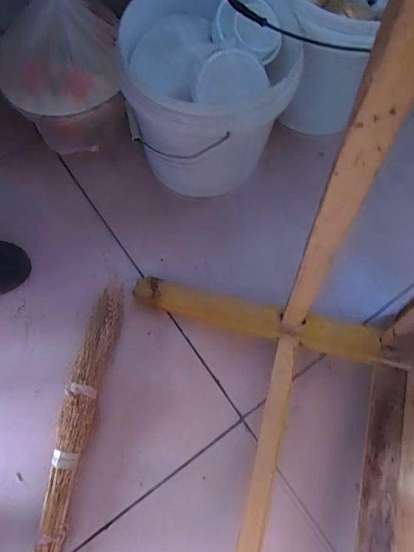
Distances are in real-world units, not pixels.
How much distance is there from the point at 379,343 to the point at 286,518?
0.265 m

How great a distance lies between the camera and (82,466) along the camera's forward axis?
558mm

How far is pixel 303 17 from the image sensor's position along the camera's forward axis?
1.814 feet

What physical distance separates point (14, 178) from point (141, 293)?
32.7 cm

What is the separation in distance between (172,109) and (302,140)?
351 millimetres

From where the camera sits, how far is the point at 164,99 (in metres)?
0.481

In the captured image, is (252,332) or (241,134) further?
(252,332)

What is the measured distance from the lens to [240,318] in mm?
582

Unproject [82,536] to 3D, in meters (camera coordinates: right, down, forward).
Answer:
(-0.162, 0.336, 0.524)

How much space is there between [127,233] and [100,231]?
0.158 feet

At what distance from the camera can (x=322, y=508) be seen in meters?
0.554

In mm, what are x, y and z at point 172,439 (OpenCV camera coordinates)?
(-50, 230, 574)

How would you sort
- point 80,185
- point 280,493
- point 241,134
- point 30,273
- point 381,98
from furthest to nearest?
point 80,185 → point 30,273 → point 280,493 → point 241,134 → point 381,98

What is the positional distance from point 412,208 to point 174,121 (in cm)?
35.4

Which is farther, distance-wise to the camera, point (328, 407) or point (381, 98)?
point (328, 407)

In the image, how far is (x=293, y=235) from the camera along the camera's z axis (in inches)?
25.75

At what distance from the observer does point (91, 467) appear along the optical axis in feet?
1.834

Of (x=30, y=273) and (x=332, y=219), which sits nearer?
(x=332, y=219)

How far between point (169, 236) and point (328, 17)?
1.255 ft

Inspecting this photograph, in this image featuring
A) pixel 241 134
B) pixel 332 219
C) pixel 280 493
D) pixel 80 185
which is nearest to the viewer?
pixel 332 219

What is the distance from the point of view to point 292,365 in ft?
1.870

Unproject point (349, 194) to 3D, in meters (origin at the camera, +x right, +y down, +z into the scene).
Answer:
(0.097, -0.056, 0.278)

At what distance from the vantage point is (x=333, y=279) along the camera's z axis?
73.4 cm
